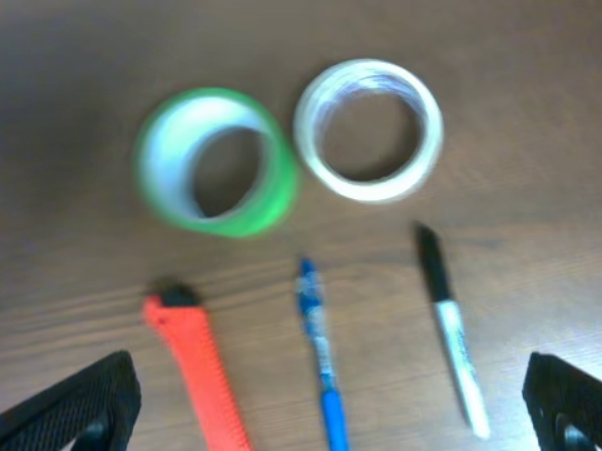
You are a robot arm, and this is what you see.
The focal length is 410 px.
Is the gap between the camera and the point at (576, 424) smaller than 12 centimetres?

yes

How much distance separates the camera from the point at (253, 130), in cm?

30.6

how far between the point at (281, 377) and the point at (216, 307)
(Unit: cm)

6.7

